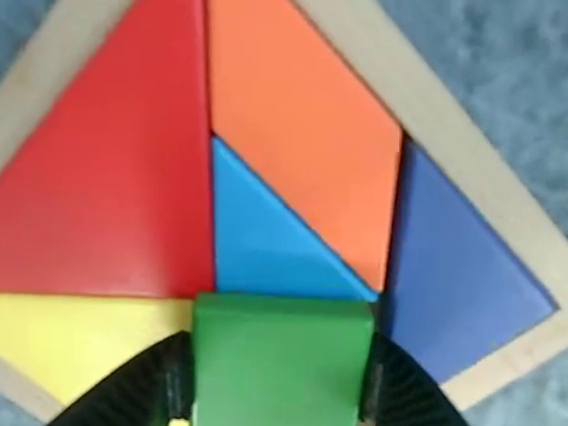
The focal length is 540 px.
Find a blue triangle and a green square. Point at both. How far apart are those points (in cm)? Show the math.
Blue triangle: pixel (261, 243), depth: about 11.2 cm
Green square: pixel (281, 375), depth: about 11.3 cm
Gap in the image plane: about 2.8 cm
Depth gap = 11.3 - 11.2 = 0.1 cm
Straight-line distance = sqrt(gap in the image plane^2 + depth gap^2) = sqrt(2.8^2 + 0.1^2) = 2.8 cm
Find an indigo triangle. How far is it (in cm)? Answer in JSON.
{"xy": [455, 274], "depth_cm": 11.4}
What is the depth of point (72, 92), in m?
0.10
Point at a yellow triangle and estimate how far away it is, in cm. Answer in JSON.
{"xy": [70, 345], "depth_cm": 12.8}
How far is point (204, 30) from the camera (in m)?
0.10
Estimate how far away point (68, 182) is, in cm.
10.9
